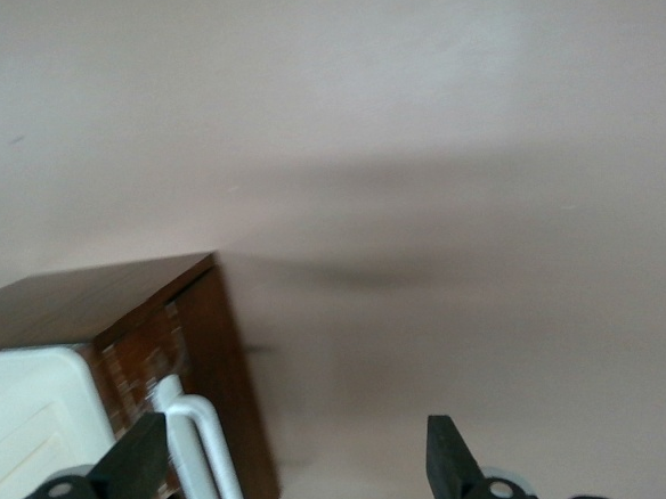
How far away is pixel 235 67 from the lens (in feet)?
1.410

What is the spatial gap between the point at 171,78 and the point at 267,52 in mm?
103

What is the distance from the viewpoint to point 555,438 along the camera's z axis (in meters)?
0.500

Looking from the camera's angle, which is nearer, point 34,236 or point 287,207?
point 287,207

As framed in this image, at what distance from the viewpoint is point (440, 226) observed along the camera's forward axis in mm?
445

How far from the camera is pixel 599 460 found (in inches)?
19.67

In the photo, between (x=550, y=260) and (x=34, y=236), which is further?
(x=34, y=236)

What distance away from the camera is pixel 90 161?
48.8 centimetres

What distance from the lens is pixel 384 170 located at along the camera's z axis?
43.7 centimetres

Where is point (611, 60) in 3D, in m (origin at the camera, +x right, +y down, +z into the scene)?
(0.234, -0.159, 0.376)

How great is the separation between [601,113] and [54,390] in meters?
0.479

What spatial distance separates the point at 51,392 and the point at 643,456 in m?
0.582

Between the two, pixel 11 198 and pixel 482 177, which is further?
pixel 11 198

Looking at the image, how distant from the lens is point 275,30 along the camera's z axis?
0.413 meters

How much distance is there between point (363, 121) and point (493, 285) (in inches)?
8.33

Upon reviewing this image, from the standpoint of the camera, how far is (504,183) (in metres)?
0.422

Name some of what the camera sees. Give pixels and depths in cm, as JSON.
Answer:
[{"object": "cream panel", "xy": [21, 417], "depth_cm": 25.9}, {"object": "white loop handle", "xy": [203, 451], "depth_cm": 38.0}]

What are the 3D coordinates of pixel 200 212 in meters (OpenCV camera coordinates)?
(-0.146, -0.041, 0.486)
